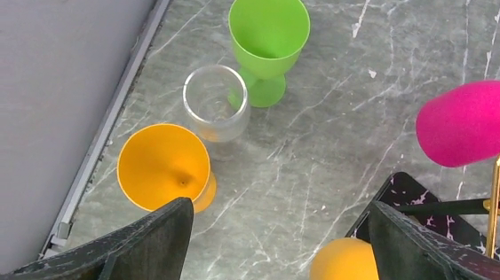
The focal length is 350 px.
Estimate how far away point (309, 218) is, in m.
0.490
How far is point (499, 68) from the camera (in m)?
0.566
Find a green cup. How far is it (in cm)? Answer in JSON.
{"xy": [269, 19], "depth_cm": 39.2}
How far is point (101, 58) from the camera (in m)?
0.452
